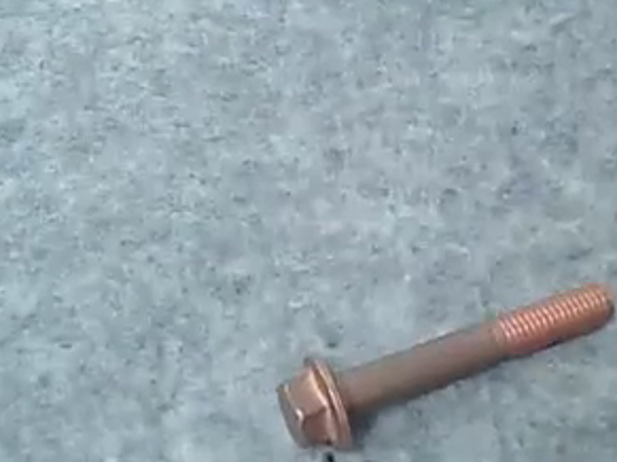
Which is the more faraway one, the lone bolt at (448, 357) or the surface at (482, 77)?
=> It would be the surface at (482, 77).
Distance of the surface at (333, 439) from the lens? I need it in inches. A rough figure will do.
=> It's 7 inches away.
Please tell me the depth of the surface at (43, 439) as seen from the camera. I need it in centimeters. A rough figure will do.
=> I'd estimate 19 centimeters.
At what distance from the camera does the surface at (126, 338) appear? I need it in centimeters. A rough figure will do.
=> Close to 20 centimeters.
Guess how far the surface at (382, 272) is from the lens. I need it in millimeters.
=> That's 209 millimeters.
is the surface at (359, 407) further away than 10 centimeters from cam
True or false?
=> True
